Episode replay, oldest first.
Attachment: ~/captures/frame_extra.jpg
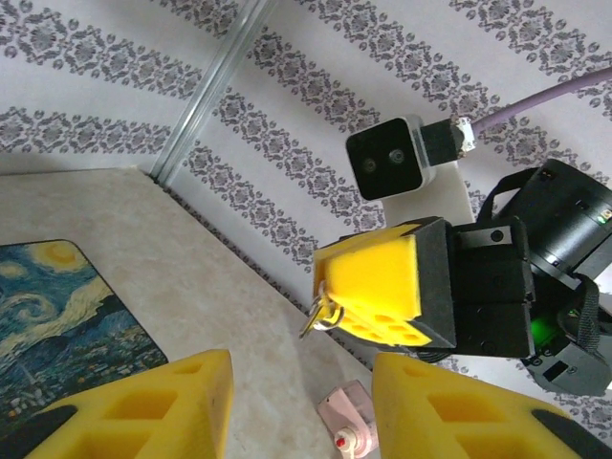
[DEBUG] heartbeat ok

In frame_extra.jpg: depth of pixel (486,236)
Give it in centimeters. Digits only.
18.8
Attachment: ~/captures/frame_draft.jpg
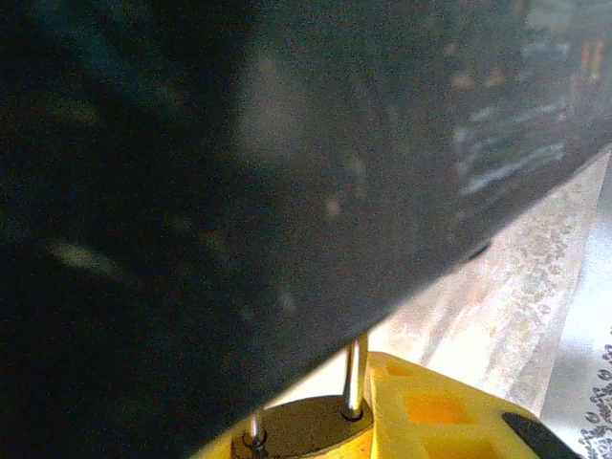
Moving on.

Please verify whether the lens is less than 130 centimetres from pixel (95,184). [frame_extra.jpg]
Yes
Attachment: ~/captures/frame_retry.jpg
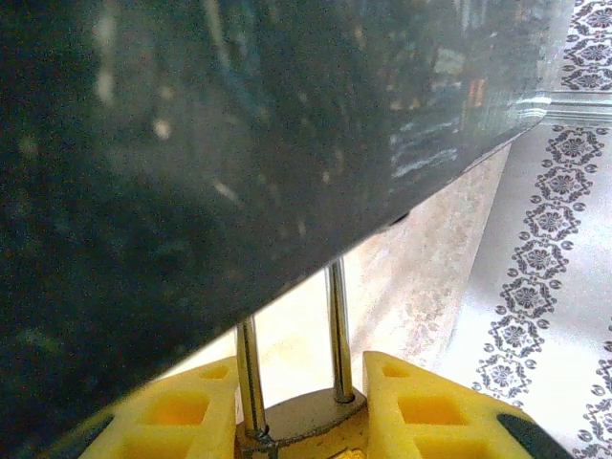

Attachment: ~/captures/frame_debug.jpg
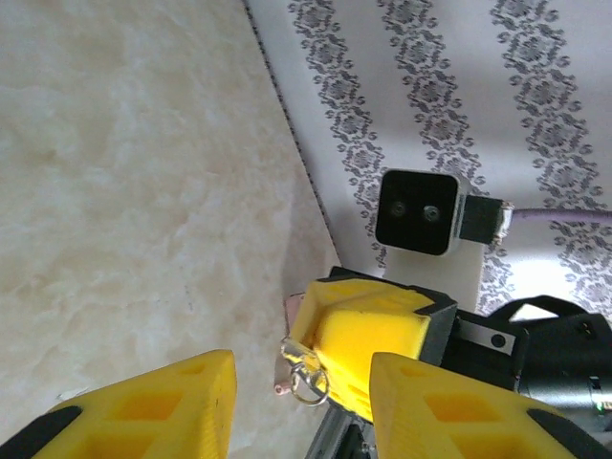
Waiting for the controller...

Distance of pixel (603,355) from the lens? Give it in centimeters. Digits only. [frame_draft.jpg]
49.1
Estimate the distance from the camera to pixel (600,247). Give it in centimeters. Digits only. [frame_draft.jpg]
50.5
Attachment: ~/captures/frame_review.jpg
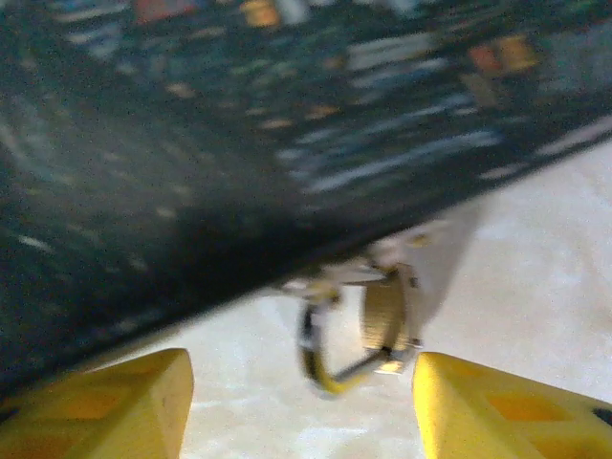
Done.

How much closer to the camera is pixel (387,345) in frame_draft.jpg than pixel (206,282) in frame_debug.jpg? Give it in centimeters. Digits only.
15.4
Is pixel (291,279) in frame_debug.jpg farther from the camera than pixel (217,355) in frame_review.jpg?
Yes
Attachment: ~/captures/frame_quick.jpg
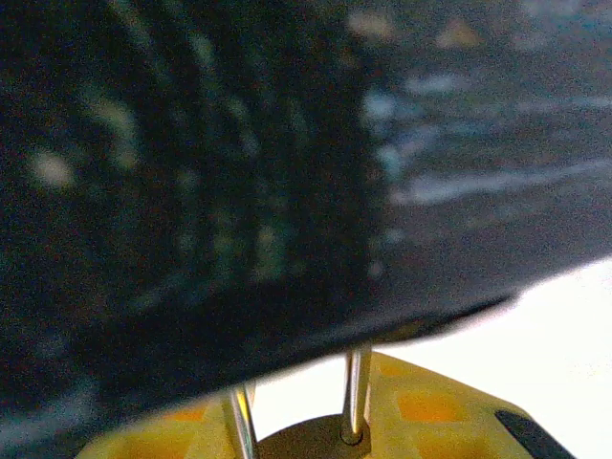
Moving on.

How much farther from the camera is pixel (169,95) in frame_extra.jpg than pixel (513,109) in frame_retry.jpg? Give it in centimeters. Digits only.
62.0
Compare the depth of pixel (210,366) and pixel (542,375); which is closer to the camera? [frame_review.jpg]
pixel (210,366)
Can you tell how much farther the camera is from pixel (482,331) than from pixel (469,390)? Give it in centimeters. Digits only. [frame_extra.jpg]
10.3
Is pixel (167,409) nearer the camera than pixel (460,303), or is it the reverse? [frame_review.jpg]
pixel (167,409)
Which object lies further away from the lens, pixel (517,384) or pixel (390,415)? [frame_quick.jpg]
pixel (517,384)
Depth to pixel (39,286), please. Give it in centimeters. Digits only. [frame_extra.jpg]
32.3
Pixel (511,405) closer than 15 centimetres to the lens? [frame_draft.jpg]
Yes
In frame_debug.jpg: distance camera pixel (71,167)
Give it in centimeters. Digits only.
26.1
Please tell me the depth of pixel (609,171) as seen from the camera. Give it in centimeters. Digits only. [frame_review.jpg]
15.7
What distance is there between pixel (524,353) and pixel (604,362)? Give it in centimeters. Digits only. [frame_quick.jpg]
6.1
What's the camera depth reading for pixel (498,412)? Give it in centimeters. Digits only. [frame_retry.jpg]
6.3
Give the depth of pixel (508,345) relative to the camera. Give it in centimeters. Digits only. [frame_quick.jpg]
15.0
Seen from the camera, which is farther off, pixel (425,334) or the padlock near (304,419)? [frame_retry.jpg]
pixel (425,334)
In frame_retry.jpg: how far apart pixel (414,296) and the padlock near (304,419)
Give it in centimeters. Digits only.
28.9
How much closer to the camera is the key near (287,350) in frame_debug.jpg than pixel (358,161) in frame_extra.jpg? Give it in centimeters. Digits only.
8.3
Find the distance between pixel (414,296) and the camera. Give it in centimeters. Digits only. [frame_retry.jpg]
34.7
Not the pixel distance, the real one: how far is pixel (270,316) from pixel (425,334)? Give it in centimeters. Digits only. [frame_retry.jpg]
29.3
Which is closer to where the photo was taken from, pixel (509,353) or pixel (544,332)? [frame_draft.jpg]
pixel (509,353)
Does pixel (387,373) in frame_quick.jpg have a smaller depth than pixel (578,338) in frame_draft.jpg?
Yes
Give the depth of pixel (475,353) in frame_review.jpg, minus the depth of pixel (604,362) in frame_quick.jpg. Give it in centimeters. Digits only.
-5.0
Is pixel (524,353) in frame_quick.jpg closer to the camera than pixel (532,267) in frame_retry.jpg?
Yes
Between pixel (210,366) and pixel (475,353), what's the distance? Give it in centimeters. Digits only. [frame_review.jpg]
8.9
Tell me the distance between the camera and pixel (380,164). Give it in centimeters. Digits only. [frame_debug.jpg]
61.9
